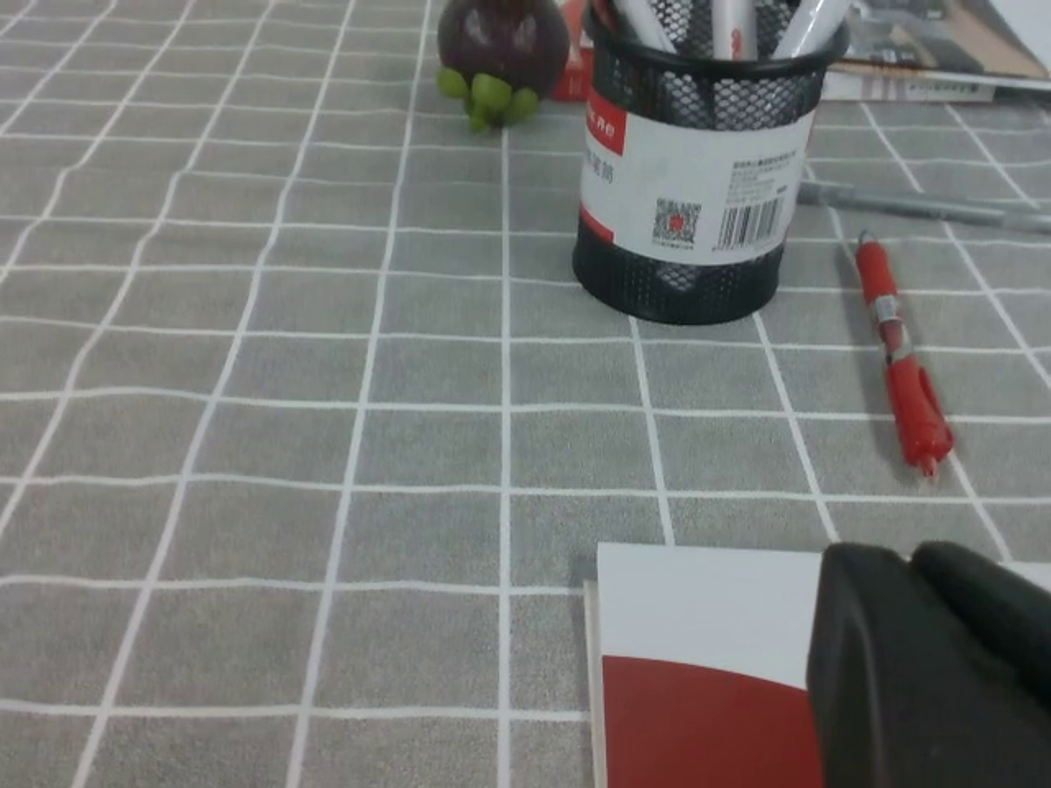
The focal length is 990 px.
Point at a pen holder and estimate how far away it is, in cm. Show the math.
Position in the image: (695, 156)
Endpoints: (585, 155), (801, 166)
Size in the image = sqrt((801 - 585)^2 + (166 - 155)^2) = 216 px
Real size: about 7.6 cm
Depth = focal length * real size / size in the image = 990 * 7.6 / 216 = 34.8 cm
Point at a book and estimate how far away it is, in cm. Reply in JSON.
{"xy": [698, 631], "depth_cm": 26.4}
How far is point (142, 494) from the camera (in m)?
0.302
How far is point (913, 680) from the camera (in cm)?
7.9
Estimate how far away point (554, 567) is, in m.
0.284
